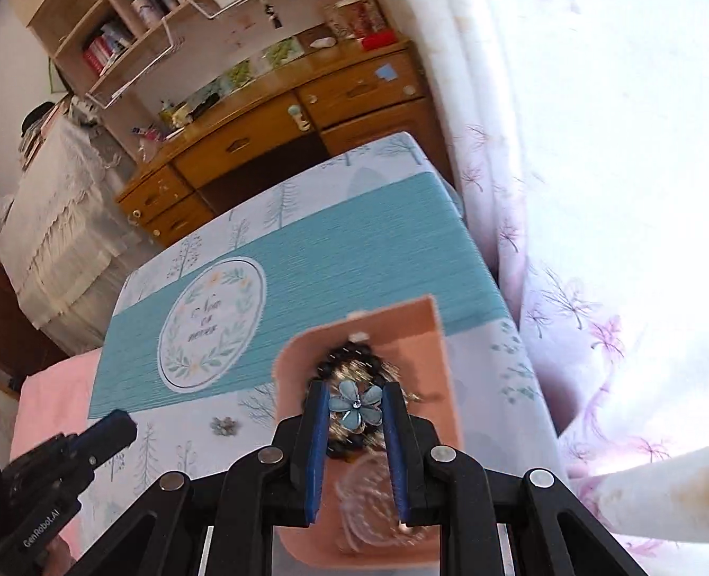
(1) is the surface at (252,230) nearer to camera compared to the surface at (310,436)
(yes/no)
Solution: no
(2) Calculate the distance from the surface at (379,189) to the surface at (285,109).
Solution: 63.3 centimetres
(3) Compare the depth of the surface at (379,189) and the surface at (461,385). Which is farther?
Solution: the surface at (379,189)
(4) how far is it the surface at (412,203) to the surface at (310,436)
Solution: 33.4 centimetres
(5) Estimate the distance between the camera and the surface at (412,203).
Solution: 37.2 centimetres
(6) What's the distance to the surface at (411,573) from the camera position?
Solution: 15.8 centimetres
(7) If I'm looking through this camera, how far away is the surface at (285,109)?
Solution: 84.5 centimetres
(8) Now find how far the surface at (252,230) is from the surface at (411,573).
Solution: 47.6 centimetres
